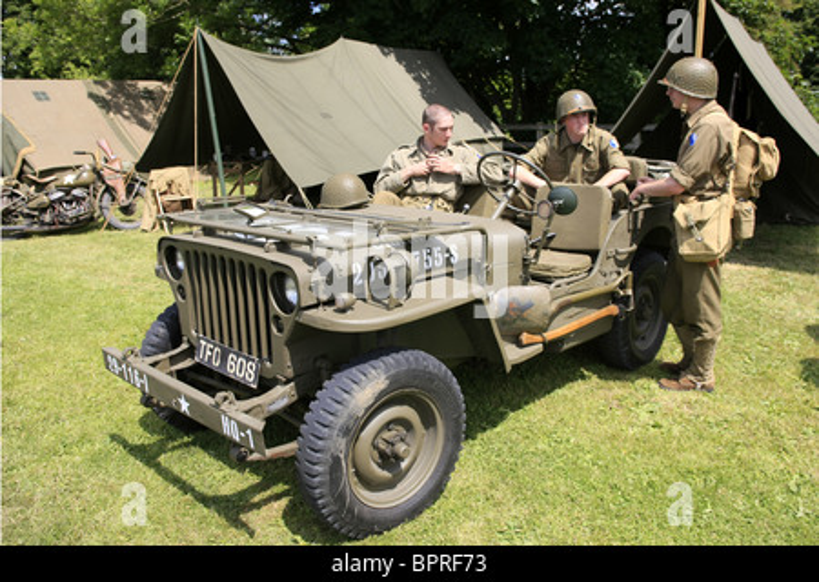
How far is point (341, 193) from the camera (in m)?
4.008
